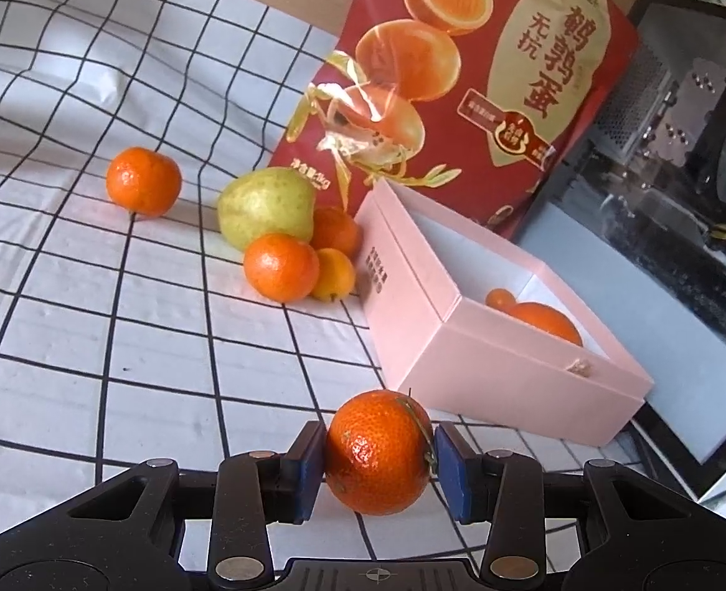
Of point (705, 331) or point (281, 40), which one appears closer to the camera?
point (705, 331)

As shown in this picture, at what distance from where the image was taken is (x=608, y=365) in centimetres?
26.8

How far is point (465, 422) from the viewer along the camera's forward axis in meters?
0.258

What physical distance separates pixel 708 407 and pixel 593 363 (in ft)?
0.436

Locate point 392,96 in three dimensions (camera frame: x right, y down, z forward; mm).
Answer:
(24, -167, 367)

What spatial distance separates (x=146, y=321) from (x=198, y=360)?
0.032m

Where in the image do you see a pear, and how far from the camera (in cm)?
(268, 209), 27.1 cm

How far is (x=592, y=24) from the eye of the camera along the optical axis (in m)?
0.362

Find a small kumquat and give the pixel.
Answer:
(500, 299)

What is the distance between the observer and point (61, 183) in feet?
0.835

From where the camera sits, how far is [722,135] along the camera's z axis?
1.050ft

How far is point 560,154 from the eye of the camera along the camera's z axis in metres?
0.427

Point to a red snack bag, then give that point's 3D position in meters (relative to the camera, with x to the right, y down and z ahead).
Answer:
[469,78], at (0.090, -0.188, 0.364)

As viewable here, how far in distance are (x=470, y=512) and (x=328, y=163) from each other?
0.344m

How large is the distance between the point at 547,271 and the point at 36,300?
426 millimetres

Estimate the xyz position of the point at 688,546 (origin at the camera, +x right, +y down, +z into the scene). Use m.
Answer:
(0.051, 0.039, 0.052)

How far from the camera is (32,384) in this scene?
13.5 centimetres

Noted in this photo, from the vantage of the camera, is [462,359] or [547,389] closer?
[462,359]

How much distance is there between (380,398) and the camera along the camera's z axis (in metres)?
0.147

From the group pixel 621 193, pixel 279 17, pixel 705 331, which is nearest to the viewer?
pixel 705 331

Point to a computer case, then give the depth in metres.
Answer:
(718, 209), 0.329 metres

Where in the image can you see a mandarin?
(378, 452)

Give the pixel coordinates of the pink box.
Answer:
(506,358)
